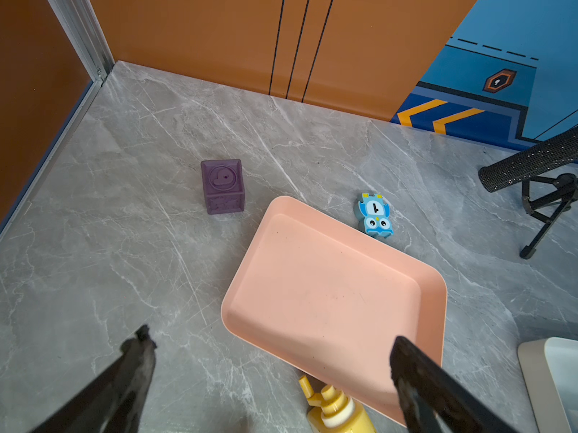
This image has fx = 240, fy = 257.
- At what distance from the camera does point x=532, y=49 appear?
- I'd say 41.3 cm.
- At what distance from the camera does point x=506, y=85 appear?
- I'd say 46.7 cm.
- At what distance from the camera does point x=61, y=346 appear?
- I'd say 26.0 cm.
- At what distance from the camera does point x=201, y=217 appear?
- I'd say 35.3 cm.
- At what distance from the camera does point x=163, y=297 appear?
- I'd say 30.2 cm.
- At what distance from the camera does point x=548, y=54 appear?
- I'd say 41.9 cm.
